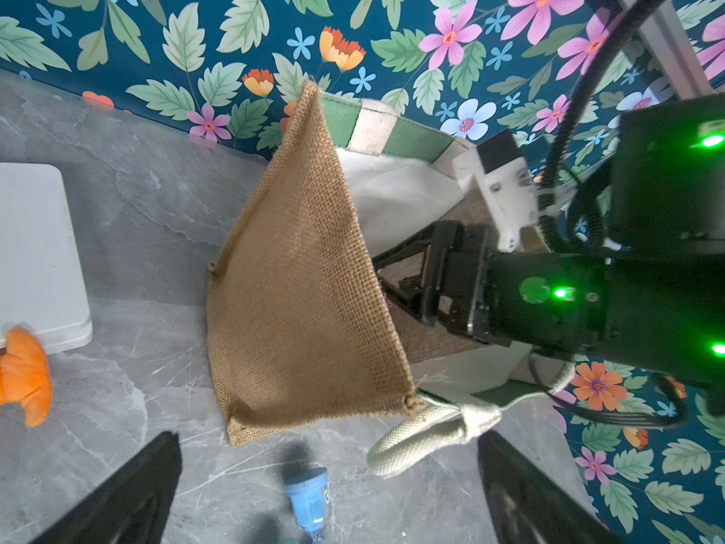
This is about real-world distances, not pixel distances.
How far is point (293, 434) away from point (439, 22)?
19.07 inches

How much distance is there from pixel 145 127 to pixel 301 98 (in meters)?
0.309

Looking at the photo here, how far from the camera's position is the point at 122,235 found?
0.296 metres

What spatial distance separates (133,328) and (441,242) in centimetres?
28.5

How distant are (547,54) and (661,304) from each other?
44.8cm

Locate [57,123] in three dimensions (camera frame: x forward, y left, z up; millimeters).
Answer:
(299, 331, 151)

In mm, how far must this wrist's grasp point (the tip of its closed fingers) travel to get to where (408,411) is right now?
38

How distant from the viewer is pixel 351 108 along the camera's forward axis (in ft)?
0.682

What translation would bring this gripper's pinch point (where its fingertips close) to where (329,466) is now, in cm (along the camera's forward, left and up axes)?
(23.8, 2.9, -15.0)

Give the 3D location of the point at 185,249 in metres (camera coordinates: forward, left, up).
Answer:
(0.331, 0.204, 0.024)

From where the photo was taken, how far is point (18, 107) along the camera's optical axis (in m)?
0.283

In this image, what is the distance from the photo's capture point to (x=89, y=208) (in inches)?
11.26

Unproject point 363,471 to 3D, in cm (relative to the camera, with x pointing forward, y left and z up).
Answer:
(35.4, 0.0, -21.8)

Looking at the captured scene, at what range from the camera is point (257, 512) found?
0.274 metres

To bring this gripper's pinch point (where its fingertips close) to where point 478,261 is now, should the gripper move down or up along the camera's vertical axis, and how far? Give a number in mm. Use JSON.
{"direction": "up", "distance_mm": 57}

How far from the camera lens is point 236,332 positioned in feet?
0.745

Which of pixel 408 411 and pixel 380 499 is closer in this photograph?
pixel 408 411

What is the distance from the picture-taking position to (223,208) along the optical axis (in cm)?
38.2

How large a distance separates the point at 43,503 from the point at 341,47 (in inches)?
19.61

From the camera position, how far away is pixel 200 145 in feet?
1.311

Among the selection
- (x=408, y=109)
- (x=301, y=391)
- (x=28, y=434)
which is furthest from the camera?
(x=408, y=109)

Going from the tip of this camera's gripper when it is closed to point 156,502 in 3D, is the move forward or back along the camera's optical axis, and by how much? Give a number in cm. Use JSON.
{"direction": "back", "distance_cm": 1.9}

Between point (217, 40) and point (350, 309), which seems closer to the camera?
point (350, 309)

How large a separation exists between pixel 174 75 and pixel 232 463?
41.5cm

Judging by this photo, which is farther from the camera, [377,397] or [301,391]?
[301,391]

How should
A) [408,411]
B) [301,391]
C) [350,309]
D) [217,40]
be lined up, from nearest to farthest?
[408,411], [350,309], [301,391], [217,40]

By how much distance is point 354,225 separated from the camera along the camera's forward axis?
148mm
